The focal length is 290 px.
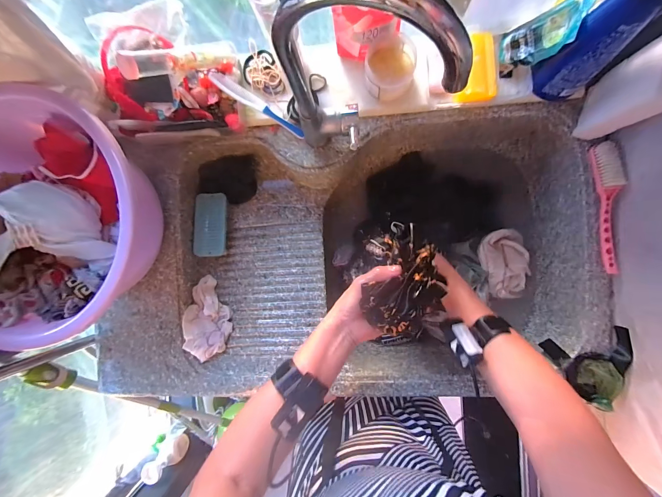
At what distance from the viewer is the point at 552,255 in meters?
0.60

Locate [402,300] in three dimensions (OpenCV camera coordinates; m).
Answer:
(0.091, 0.067, 0.365)

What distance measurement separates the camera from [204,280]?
608mm

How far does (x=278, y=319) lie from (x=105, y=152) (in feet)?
1.32

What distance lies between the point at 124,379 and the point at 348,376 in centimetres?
47.2

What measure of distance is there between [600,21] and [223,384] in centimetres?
82.1

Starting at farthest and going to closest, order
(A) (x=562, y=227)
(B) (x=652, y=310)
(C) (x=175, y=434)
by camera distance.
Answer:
(C) (x=175, y=434) > (A) (x=562, y=227) > (B) (x=652, y=310)

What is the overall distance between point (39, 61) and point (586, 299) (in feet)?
3.09

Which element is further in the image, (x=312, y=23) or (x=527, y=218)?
(x=527, y=218)

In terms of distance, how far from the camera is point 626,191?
47.3 centimetres

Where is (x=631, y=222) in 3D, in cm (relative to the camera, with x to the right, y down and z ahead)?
(48.6, -4.2, 46.6)

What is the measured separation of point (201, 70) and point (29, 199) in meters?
0.34

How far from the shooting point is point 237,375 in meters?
0.58

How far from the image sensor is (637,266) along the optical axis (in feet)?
1.51

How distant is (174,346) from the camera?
585 millimetres

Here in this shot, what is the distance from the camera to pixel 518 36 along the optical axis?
1.531ft

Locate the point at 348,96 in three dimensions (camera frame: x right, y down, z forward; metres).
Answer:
(0.032, -0.276, 0.524)

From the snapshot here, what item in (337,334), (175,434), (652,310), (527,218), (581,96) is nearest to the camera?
(337,334)

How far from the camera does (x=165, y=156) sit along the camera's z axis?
1.934ft

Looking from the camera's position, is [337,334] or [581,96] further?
[581,96]

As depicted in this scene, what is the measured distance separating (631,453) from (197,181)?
94.4cm

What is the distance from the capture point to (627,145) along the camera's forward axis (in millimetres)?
467
